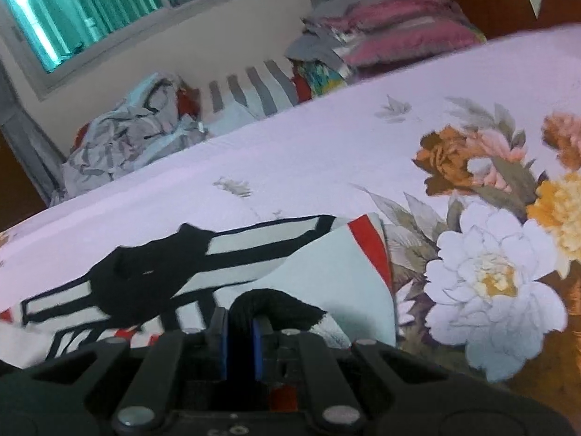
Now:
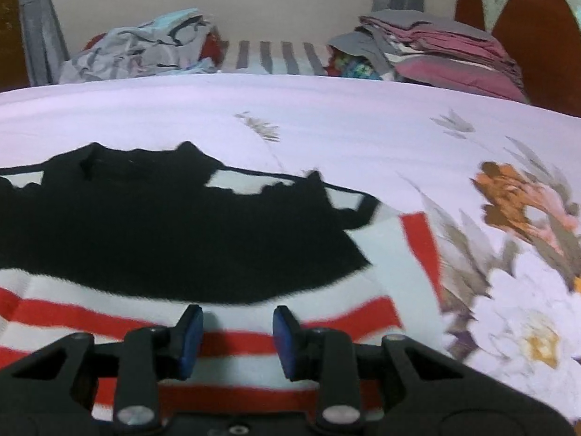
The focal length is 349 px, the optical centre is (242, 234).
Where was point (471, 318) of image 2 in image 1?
[425, 282]
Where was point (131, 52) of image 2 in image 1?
[117, 135]
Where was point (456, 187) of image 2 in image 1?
[400, 173]
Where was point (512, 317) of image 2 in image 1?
[464, 268]
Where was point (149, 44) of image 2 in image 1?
[129, 121]
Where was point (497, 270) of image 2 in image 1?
[445, 232]
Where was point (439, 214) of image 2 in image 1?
[387, 205]
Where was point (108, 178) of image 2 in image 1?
[137, 271]
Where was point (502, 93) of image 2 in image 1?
[450, 36]
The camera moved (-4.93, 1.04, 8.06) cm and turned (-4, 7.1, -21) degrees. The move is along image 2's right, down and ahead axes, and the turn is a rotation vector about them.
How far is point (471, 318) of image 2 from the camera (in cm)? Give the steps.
Match in image 1: (425, 282)
Lens distortion: too large to triangulate
Depth ≈ 17.4 cm
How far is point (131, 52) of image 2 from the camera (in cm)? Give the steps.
Match in image 1: (117, 135)
Lens distortion: too large to triangulate
Depth ≈ 110.5 cm
